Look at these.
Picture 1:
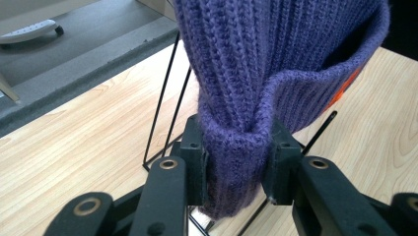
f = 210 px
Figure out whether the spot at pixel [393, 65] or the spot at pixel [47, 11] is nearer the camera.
the spot at pixel [393, 65]
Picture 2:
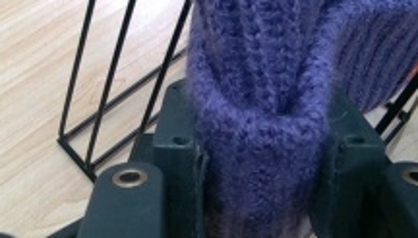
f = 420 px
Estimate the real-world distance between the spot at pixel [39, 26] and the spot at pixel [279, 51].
about 0.315 m
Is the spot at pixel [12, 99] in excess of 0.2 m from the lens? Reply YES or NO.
YES
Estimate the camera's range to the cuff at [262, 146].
about 0.074 m
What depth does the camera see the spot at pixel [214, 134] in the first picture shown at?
about 0.076 m
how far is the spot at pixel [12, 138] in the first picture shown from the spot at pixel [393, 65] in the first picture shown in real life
about 0.724 m
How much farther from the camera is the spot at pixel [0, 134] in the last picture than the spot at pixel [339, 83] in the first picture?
0.190 m
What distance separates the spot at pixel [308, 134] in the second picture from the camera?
about 0.074 m
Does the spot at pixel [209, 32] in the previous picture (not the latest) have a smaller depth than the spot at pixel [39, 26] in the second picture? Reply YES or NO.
YES
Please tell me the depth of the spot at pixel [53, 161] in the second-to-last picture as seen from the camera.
about 0.309 m
